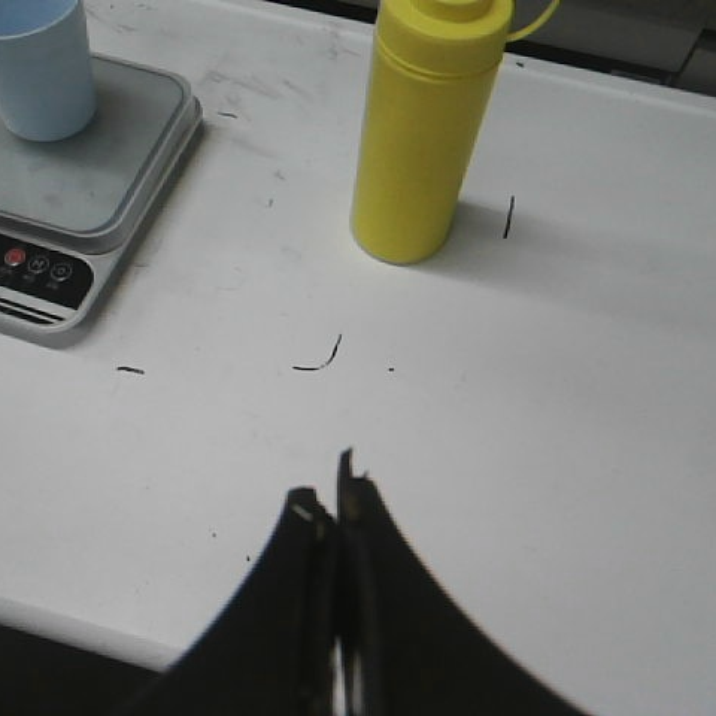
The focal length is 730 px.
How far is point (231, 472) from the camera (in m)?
0.385
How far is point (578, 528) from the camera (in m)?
0.378
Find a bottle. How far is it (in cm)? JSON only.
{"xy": [439, 48], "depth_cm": 32.2}
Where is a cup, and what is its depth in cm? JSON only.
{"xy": [24, 48], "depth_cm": 37.7}
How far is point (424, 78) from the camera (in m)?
0.333
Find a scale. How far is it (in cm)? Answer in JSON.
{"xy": [5, 231], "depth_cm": 43.1}
